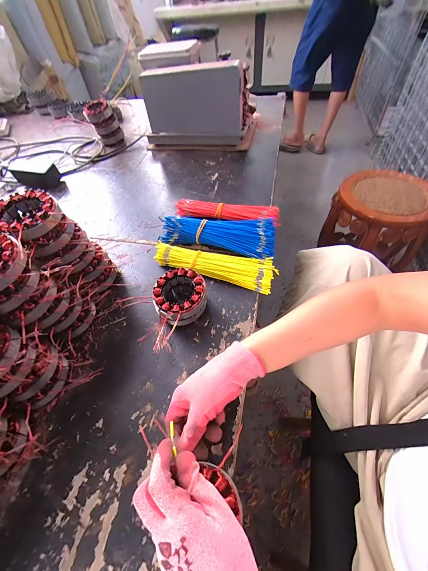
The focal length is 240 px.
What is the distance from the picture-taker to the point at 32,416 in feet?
1.199

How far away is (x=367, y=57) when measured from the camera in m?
1.768

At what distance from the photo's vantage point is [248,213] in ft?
1.827

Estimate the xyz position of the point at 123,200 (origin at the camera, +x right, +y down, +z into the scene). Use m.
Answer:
(-0.246, -0.231, 0.664)

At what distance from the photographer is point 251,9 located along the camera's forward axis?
183.4 cm

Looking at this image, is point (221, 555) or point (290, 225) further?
point (290, 225)

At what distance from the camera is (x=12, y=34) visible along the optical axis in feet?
4.174

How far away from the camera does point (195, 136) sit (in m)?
0.774

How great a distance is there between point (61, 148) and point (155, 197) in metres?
0.519

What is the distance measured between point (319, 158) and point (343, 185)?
0.999 m

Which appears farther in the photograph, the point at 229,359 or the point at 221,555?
the point at 229,359

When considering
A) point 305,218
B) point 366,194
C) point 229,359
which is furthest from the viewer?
point 305,218

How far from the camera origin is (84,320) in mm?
430

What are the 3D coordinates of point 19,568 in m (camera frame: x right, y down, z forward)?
(-0.216, 0.314, 0.271)

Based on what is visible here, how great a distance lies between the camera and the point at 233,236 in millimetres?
505

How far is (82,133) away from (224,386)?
3.762 ft

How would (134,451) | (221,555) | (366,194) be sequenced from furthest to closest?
1. (366,194)
2. (134,451)
3. (221,555)

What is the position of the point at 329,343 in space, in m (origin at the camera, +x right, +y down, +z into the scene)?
(0.145, 0.073, 0.308)

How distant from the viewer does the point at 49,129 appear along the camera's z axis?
3.205ft

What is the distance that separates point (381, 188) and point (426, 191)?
5.90 inches

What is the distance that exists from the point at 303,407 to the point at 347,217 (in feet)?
2.187

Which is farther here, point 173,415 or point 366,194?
point 366,194

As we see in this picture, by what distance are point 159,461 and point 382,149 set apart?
65.43 inches
